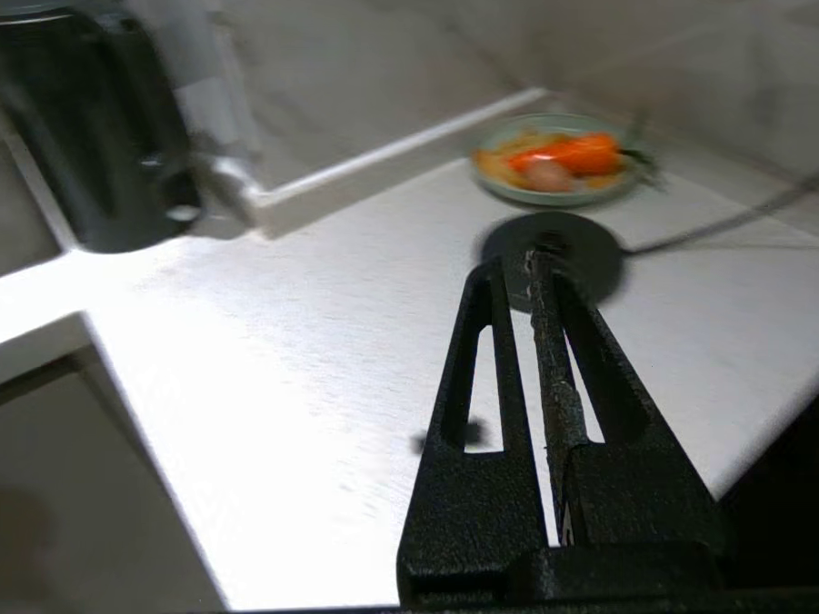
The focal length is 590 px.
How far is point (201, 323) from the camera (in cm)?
51.3
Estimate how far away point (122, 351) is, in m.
0.489
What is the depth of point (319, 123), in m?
0.621
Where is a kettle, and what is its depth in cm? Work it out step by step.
Pixel: (81, 110)
Endpoints: (21, 140), (164, 66)
Span in pixels = sqrt((164 - 21)**2 + (140 - 66)**2) = 161 px
Physical span ~ 14.4 cm
Distance = focal length * physical span / span in pixels = 590 * 14.4 / 161 = 52.8 cm
